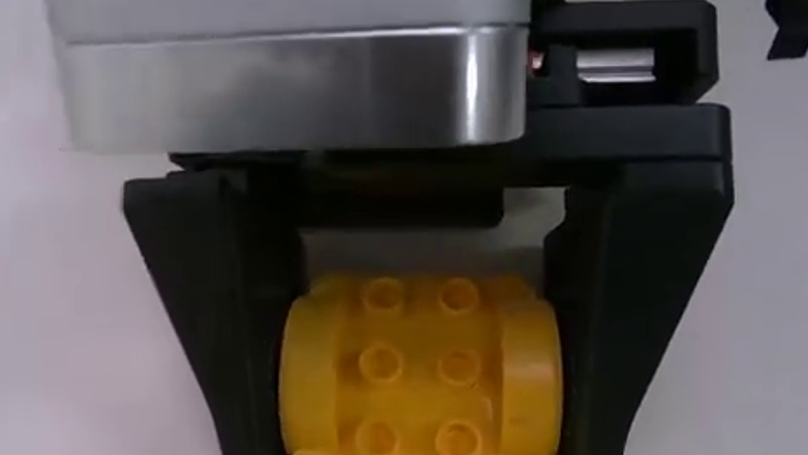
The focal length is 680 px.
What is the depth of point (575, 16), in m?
0.113
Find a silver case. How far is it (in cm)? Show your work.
Position in the image: (291, 79)
Edges: (47, 12), (530, 12)
Apparent size = 530 - 47 = 483 px
Actual size: about 4.4 cm
Depth = focal length * actual size / apparent size = 680 * 4.4 / 483 = 6.2 cm
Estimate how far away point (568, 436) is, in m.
0.123
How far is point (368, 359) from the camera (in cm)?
12.5
